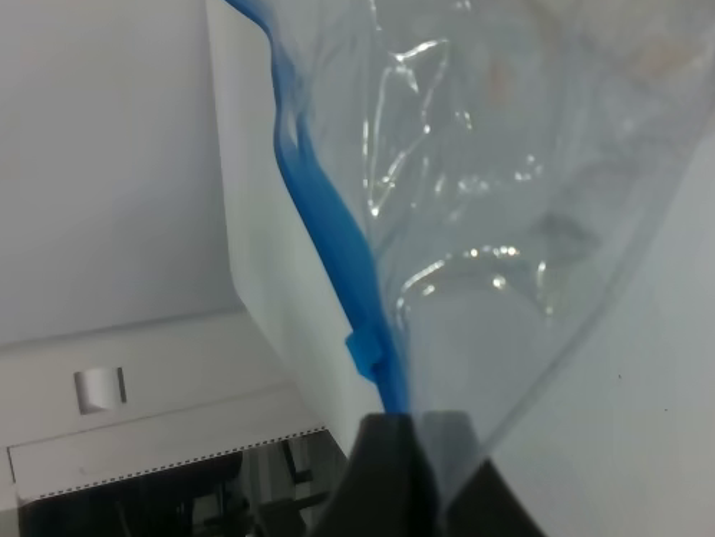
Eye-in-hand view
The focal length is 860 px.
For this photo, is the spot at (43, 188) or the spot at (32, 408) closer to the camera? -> The spot at (43, 188)
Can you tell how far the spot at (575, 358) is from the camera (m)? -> 0.309 meters
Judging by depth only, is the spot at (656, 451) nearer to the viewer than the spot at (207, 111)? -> Yes
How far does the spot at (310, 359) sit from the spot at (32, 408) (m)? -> 0.652 meters
